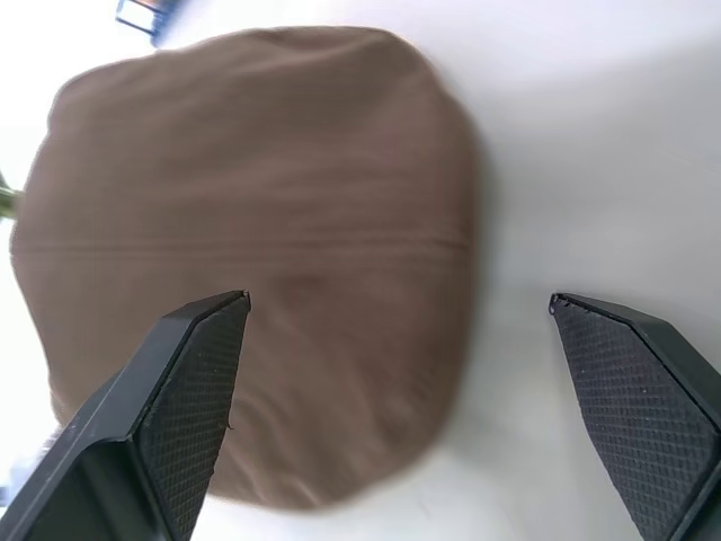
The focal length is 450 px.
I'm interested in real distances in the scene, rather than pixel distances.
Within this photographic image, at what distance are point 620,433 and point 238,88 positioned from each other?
5.29 inches

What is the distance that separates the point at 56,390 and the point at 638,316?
0.583 feet

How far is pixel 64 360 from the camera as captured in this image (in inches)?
5.86

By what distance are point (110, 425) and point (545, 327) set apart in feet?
0.30

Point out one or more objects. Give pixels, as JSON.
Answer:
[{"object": "cap", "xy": [259, 227]}]

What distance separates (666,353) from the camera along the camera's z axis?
2.69 inches

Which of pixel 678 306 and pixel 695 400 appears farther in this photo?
pixel 678 306

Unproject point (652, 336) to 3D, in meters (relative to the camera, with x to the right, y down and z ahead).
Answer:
(0.048, 0.011, 0.072)

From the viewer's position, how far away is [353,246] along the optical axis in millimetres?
110

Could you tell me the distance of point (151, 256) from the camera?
0.13 m

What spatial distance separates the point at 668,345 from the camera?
2.76 inches

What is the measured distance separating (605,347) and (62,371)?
16.5 cm

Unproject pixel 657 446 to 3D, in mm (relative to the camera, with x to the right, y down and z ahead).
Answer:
(46, 27, 67)

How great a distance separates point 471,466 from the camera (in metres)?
0.11

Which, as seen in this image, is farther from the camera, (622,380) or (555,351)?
(555,351)

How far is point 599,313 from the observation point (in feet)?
0.28

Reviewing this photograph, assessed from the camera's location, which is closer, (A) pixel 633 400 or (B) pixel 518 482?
(A) pixel 633 400

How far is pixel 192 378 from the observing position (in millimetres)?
69
